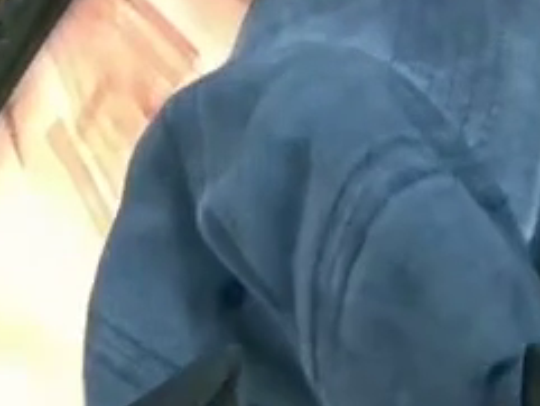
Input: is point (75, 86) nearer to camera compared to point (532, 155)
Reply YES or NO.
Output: NO.
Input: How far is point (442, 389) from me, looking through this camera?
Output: 123 millimetres.
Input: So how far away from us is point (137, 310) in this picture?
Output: 214 millimetres.
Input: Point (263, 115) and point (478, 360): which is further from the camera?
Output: Point (263, 115).
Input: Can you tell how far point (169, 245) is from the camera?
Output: 215 millimetres.
